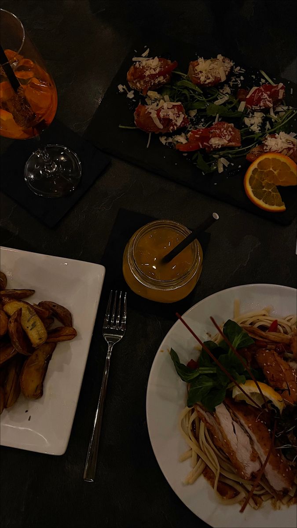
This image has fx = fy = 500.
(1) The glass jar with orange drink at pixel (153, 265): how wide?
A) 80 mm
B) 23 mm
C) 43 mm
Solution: A)
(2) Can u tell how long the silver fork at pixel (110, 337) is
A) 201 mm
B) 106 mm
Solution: A)
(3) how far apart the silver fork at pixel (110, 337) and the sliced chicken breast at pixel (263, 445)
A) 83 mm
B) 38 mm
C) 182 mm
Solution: C)
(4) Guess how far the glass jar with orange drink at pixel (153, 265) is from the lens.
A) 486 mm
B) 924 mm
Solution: A)
